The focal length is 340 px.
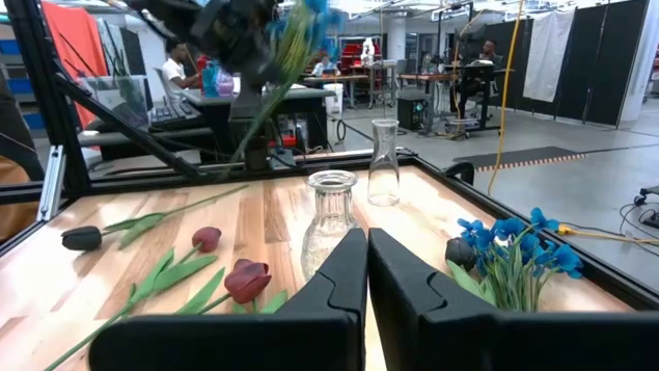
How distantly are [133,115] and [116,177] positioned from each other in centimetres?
44.7

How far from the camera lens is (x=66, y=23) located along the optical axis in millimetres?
2885

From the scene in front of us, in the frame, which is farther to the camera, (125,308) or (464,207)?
(464,207)

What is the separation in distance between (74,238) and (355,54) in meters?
5.72

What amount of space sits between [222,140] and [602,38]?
640.5 cm

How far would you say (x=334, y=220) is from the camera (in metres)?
0.33

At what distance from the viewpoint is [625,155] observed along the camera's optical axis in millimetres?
4076

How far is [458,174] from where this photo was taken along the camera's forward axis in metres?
0.69

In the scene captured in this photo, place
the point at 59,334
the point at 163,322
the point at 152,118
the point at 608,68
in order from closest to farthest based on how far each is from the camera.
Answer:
1. the point at 163,322
2. the point at 59,334
3. the point at 152,118
4. the point at 608,68

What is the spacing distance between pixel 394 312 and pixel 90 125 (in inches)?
50.07

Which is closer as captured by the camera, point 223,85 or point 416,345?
point 416,345

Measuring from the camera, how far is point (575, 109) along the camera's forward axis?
5.63 meters

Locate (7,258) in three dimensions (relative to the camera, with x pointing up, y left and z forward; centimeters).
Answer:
(-10.2, 45.2, 47.8)

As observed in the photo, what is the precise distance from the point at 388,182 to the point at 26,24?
2.143ft

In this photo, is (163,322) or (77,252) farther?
(77,252)

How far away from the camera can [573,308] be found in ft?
1.11

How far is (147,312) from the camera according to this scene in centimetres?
35.6

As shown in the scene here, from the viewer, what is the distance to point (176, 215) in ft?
1.94

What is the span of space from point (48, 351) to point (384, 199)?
0.48 meters

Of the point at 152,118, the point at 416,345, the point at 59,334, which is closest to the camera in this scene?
the point at 416,345

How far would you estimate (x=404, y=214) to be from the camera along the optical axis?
56.2 centimetres

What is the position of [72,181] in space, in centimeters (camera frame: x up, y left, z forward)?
(0.8, 51.5, 67.8)

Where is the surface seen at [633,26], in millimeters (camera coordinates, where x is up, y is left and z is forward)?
(2288, -4379, 4741)
